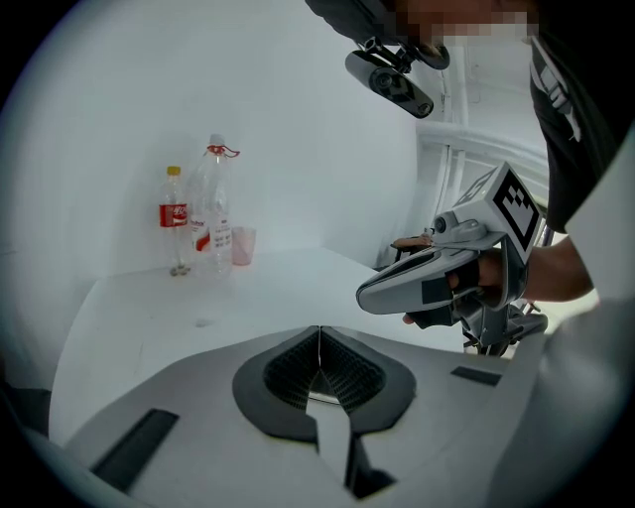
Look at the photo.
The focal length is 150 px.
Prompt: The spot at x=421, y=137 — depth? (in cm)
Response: The camera is 113.0cm from the spot at x=421, y=137.

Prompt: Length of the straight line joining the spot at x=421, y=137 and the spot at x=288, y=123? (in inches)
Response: It comes to 62.6in.

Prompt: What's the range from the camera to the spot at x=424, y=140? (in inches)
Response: About 45.0in.

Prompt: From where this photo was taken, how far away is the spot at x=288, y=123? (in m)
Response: Estimated at 0.367m.

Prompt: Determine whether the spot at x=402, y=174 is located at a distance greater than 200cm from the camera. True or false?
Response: False.

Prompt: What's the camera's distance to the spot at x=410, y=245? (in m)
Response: Roughly 1.203m.

